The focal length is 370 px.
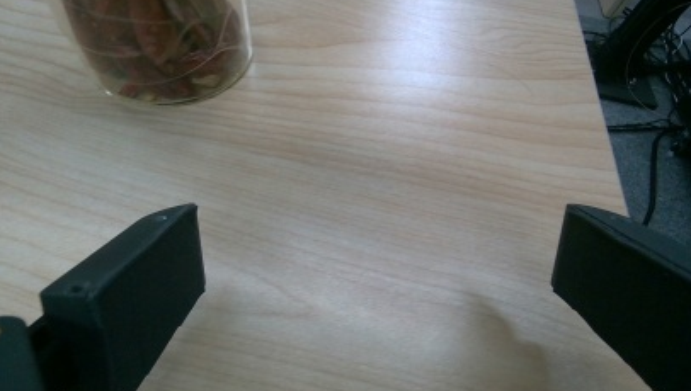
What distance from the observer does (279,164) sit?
130mm

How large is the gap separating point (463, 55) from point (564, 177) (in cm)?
7.4

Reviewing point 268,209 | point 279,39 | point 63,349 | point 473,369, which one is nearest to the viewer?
point 63,349

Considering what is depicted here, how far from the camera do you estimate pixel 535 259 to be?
11.8 cm

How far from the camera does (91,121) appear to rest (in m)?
0.132

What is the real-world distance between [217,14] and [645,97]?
5.001 feet

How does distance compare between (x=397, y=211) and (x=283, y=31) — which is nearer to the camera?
(x=397, y=211)

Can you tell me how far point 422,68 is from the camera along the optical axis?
0.165 meters

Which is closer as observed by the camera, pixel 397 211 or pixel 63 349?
pixel 63 349

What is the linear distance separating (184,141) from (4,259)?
6.0cm

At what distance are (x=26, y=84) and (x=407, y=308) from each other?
0.526ft

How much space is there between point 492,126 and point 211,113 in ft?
0.362

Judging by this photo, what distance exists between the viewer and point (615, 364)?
0.103m

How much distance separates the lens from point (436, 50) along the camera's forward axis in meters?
0.173

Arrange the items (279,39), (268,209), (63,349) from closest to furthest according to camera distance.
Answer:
(63,349), (268,209), (279,39)

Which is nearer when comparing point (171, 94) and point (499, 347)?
point (499, 347)

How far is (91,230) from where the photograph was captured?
0.110 metres

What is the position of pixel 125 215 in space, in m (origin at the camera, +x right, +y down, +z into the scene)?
(-0.068, 0.006, 0.114)

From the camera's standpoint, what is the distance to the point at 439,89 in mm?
158

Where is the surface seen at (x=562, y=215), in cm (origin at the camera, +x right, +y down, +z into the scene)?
(7.6, 0.7, 12.8)

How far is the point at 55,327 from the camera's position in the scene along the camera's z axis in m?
0.053

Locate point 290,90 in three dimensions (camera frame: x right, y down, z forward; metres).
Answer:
(-0.022, -0.042, 0.149)

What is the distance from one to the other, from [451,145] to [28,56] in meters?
0.171
